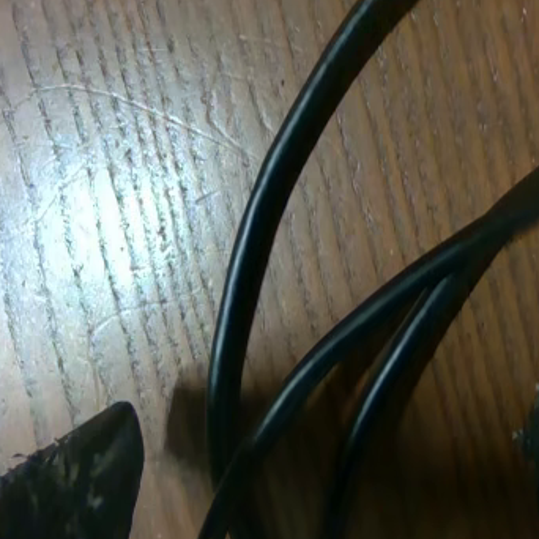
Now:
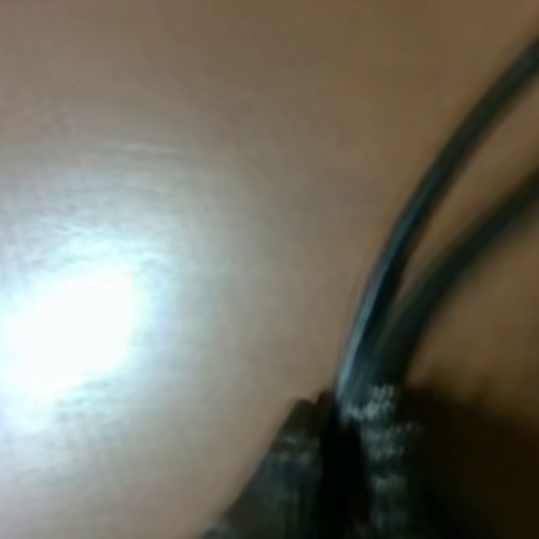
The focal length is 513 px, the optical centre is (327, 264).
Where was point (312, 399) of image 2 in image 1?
moved
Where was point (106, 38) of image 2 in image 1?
out of view
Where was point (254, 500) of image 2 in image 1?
on the gripper
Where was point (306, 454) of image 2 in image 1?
on the gripper
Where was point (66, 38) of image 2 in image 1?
out of view
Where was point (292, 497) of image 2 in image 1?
on the gripper
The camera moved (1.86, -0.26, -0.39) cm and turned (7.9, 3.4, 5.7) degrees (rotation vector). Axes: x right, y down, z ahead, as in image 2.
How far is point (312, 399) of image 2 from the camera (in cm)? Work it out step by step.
Same point in image 1: it moved, so can't triangulate
Depth ≈ 9.6 cm
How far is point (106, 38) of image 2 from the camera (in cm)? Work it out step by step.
Same point in image 1: out of view, so can't triangulate
Depth ≈ 9.9 cm
